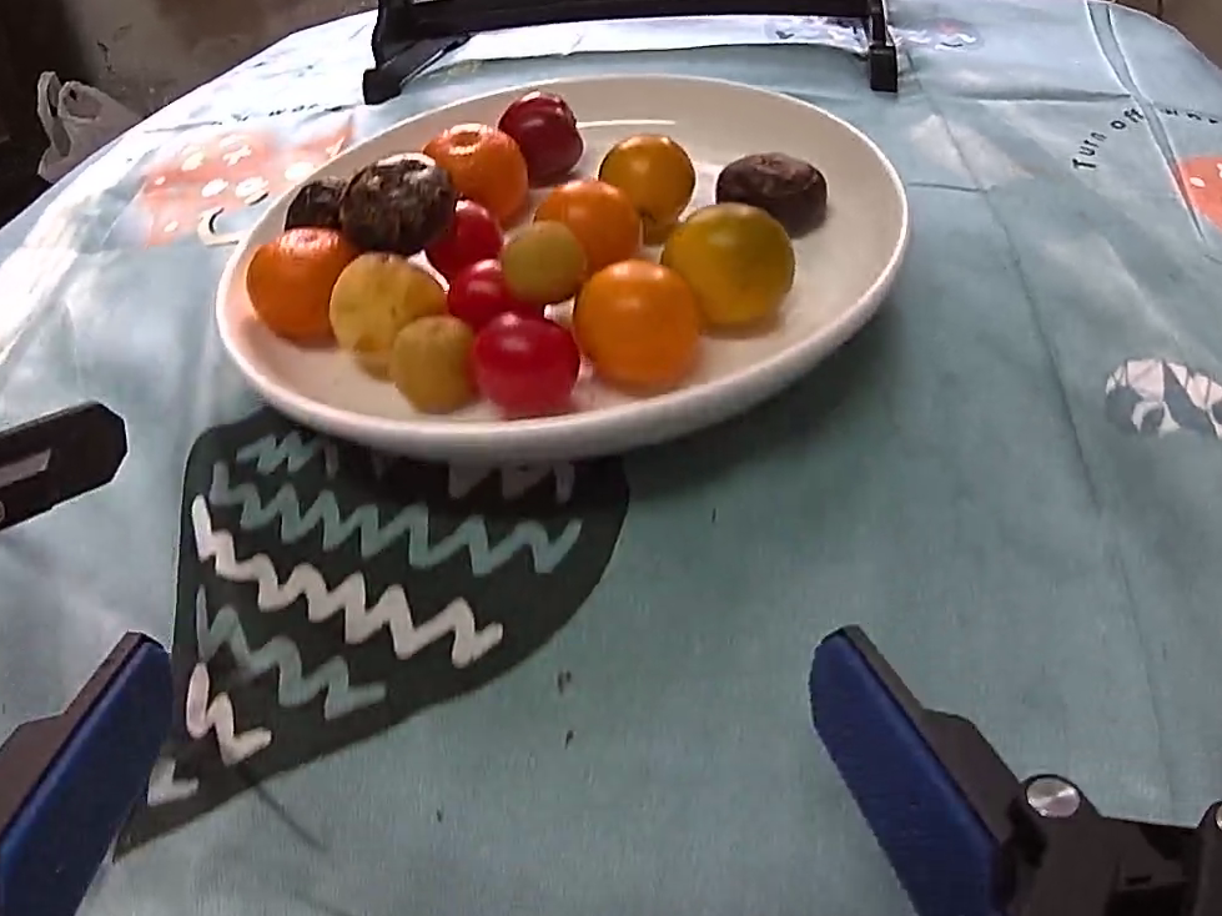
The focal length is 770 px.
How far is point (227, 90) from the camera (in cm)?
61.0
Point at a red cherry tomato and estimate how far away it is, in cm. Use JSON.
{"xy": [524, 363], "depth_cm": 21.1}
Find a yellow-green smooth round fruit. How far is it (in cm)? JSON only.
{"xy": [380, 295], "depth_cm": 23.9}
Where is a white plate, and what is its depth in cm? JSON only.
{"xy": [622, 419], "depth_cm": 17.8}
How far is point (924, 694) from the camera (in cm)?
14.2
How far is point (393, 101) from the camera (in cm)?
47.4
